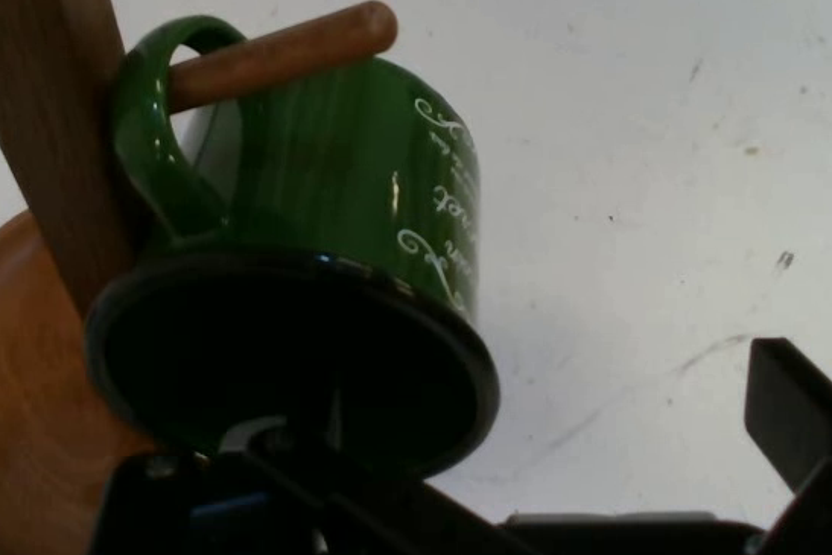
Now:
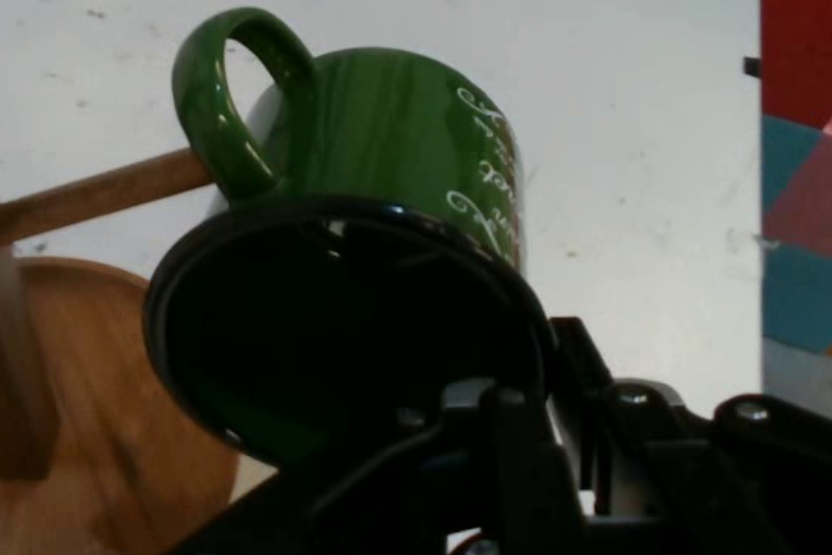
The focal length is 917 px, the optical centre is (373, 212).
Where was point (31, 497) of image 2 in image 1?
hidden
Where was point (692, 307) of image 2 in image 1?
out of view
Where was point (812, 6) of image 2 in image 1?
out of view
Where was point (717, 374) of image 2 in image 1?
out of view
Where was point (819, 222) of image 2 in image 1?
out of view
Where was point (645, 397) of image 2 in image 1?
on the gripper
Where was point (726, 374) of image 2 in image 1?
out of view
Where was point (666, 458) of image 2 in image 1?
on the gripper
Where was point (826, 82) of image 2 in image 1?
out of view
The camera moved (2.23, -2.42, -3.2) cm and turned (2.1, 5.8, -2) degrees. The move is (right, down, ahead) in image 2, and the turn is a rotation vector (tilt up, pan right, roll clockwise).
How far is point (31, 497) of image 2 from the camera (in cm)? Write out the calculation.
Match in image 1: hidden, so can't triangulate
Depth ≈ 30.9 cm
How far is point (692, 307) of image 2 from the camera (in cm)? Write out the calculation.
Match in image 1: out of view, so can't triangulate
Depth ≈ 39.5 cm
